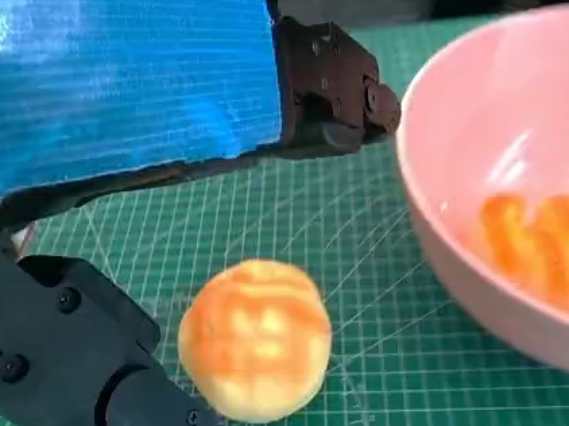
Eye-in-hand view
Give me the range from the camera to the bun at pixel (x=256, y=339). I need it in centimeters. 23.2 centimeters
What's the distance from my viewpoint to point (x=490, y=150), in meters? 0.299 meters
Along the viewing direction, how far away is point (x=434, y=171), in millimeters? 269 millimeters
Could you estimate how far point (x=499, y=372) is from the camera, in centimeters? 25.2 centimeters
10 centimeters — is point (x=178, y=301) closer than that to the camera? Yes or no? No
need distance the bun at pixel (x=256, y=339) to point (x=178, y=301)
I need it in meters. 0.085 meters
